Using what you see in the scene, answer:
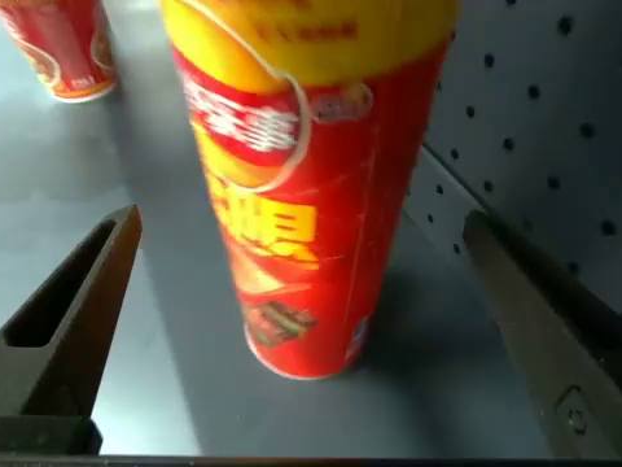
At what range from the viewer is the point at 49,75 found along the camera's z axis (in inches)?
13.84

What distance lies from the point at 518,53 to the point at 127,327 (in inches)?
9.80

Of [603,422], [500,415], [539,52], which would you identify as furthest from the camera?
[500,415]

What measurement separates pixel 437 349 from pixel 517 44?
0.155 metres

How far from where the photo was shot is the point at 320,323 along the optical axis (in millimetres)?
169

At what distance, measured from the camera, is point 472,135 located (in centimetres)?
21.9

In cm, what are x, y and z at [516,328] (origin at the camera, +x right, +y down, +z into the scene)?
(4.6, 2.2, 10.0)

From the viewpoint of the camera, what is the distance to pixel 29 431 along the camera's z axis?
58mm

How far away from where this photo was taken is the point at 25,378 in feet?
0.214

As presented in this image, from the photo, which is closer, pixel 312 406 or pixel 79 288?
pixel 79 288

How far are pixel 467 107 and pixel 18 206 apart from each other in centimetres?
32.5

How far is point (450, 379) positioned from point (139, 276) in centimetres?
20.0

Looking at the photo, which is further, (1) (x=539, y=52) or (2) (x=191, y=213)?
(2) (x=191, y=213)

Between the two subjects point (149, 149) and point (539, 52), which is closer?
point (539, 52)

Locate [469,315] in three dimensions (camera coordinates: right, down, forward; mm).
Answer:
(90, 47, 251)

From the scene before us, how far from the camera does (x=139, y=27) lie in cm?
43.1

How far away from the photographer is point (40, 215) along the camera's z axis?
310mm

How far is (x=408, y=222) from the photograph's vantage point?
11.41 inches

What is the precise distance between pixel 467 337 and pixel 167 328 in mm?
174

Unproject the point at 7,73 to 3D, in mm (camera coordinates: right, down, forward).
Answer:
(-319, -169, 419)

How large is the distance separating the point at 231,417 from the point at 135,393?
2.21 inches

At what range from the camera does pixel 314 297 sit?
0.152 meters

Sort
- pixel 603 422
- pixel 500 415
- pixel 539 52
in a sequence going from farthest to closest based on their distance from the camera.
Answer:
pixel 500 415, pixel 539 52, pixel 603 422
